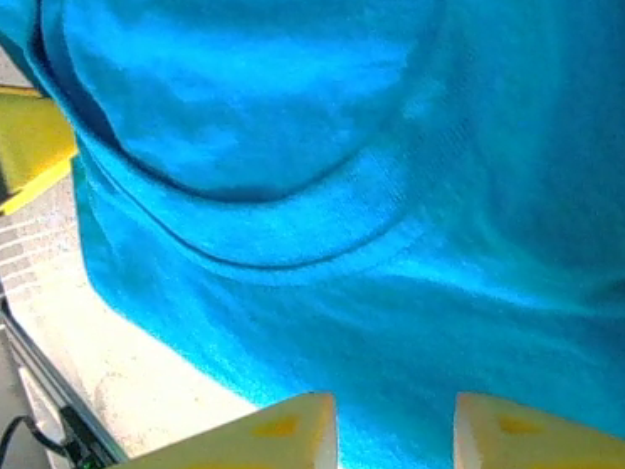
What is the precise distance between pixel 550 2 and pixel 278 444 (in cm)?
6.8

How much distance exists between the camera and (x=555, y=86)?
9.1 cm

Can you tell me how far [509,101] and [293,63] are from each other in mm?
49

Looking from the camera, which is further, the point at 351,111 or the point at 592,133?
the point at 351,111

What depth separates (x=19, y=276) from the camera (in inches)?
24.71

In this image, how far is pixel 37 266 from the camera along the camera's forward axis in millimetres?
540

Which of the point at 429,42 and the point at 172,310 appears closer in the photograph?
the point at 429,42

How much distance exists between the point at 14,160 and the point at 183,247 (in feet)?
0.317

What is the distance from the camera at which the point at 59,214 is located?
429 millimetres

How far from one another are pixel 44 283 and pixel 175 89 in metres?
0.428

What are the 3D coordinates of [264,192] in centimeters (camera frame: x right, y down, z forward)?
(-1.0, -1.0, 15.0)

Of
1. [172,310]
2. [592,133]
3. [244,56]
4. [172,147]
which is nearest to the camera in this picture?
[592,133]

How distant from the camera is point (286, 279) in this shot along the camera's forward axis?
0.152m

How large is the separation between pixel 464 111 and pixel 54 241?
40.8cm

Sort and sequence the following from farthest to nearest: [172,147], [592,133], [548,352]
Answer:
[172,147], [548,352], [592,133]

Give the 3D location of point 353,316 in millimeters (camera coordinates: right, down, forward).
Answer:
(9, 18, 144)

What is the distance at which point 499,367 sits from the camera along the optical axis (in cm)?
12.1

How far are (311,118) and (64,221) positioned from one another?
1.076ft

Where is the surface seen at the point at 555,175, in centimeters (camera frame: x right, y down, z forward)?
(3.7, -0.9, 9.7)

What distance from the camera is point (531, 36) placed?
91 millimetres

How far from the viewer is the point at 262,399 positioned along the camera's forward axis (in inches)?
7.16

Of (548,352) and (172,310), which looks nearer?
(548,352)

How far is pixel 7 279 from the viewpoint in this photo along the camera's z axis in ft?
2.245
